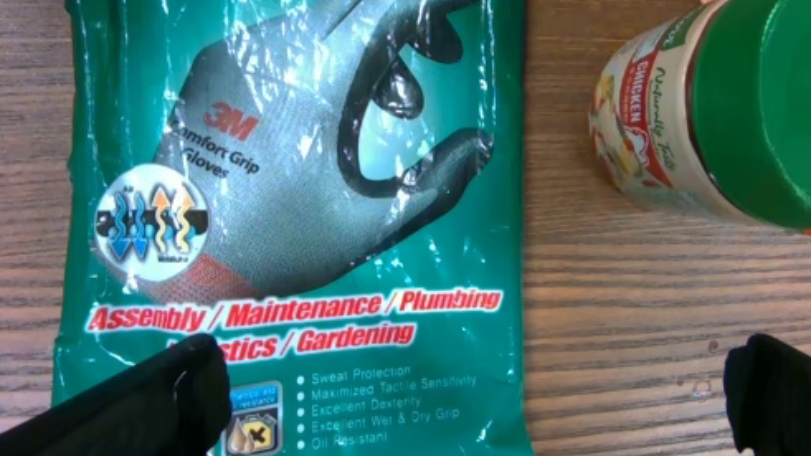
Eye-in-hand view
Question: Which way should the camera pan to bring the green-lidded jar at (790,108) to the middle of the frame: left or right?
Options: right | left
Answer: right

Question: A hand reaching in from which edge of the photo is more likely to knock the green-lidded jar at (790,108), right or left?
Options: right | left
Answer: right

Question: After rotating the image 180 degrees, would the green-lidded jar at (790,108) be shown higher than the green glove pack at (298,0)?
Options: yes | no
Answer: yes

